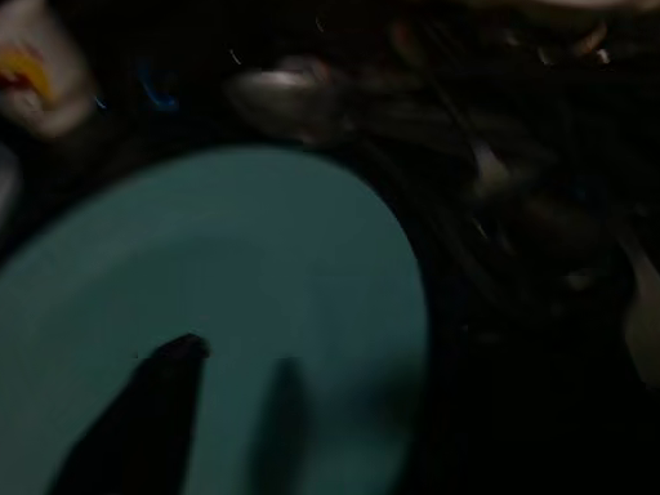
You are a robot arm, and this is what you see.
- how much farther the spot at pixel (41, 393) is than the spot at pixel (374, 310): 0.035 meters.
- how much farther the spot at pixel (32, 12) is than the spot at pixel (467, 240): 0.184 meters.
- how much farther the spot at pixel (275, 128) is than the spot at pixel (459, 151): 0.050 meters.
- the spot at pixel (41, 393) to the spot at pixel (374, 310) dist: 0.140 meters.
- the spot at pixel (63, 244) depth: 0.258 meters.
- straight-line distance the spot at pixel (275, 128) to the spot at pixel (63, 244): 0.121 meters.
- the spot at pixel (459, 151)–the spot at pixel (32, 12) distance: 0.331 meters.
